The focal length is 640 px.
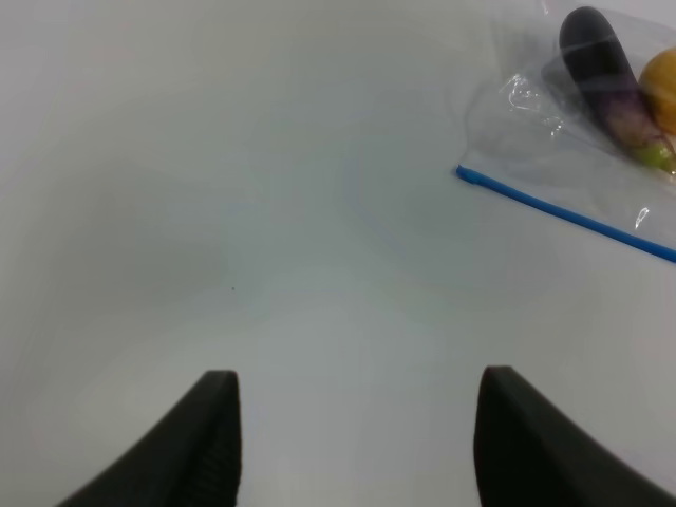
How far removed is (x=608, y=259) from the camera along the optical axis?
0.444m

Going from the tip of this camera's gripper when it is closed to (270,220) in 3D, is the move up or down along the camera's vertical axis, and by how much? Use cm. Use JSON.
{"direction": "up", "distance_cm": 5.4}

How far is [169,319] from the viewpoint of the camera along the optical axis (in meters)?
0.372

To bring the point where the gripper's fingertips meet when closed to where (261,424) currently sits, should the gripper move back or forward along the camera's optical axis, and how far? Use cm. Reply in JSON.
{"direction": "forward", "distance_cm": 22.2}

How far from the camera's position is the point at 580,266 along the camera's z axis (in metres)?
0.436

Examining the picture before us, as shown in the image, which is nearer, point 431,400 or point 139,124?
point 431,400

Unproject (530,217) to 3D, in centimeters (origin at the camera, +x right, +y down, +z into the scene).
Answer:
(13.3, -2.8, 45.7)

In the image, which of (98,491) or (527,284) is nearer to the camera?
(98,491)

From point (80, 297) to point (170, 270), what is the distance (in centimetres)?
5.2

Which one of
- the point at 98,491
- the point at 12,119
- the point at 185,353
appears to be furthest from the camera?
the point at 12,119

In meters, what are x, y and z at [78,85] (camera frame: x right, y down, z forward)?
(-0.194, -0.126, 0.473)

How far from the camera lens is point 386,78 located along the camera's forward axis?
52.9 centimetres

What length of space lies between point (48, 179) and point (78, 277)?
0.081 meters

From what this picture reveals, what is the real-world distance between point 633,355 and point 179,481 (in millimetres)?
376

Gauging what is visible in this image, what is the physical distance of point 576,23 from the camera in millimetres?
572

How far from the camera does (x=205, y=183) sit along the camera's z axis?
1.425 ft

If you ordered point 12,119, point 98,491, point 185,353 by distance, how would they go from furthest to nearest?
point 12,119, point 185,353, point 98,491

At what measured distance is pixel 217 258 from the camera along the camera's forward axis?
0.400 meters

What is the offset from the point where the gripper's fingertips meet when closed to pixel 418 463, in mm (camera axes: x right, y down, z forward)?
(37, 80, 220)

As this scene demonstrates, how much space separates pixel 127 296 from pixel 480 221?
0.782 feet

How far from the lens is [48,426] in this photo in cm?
33.2

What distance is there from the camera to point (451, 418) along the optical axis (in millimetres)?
361

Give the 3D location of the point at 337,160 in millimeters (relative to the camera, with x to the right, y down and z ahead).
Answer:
(-5, -70, 464)

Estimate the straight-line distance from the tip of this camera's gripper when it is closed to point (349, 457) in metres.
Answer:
0.230

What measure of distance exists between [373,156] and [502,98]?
13.8 cm

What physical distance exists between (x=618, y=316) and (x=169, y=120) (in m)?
0.336

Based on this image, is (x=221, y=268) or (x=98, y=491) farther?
(x=221, y=268)
